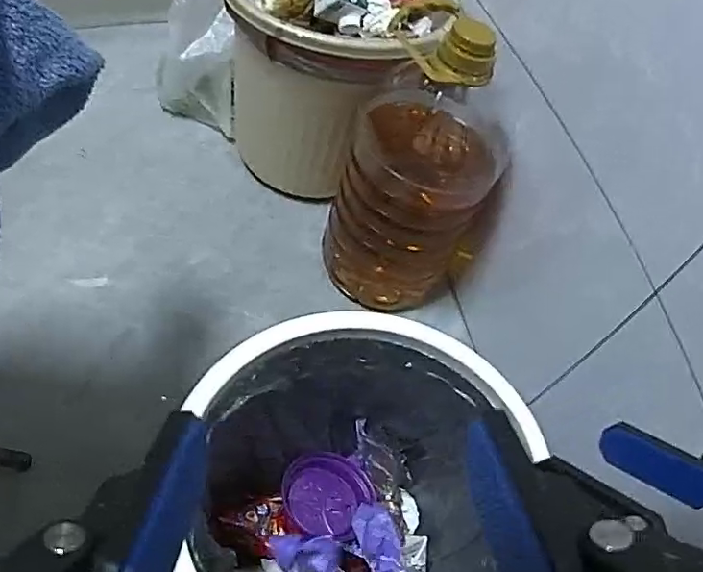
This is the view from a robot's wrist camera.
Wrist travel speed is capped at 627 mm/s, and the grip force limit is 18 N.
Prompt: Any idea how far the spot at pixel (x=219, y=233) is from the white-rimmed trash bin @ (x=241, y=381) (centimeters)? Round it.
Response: 40cm

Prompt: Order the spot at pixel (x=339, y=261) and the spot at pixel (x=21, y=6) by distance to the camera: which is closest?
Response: the spot at pixel (x=21, y=6)

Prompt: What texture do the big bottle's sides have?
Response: Horizontal ridges

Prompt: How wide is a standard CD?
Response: A standard CD is 12 cm across.

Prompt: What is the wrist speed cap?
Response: The wrist travel speed is capped at 627 mm/s.

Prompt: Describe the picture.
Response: Gripper jaws hover over a lined bin holding some trash, with a large bottle of amber liquid and a fuller bin behind it on a grey floor.

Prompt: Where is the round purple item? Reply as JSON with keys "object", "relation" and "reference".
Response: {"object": "round purple item", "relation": "in", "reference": "nearest bin"}

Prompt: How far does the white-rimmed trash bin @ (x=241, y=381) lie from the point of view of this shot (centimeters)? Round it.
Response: 36cm

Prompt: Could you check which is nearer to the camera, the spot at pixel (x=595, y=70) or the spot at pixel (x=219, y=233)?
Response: the spot at pixel (x=595, y=70)

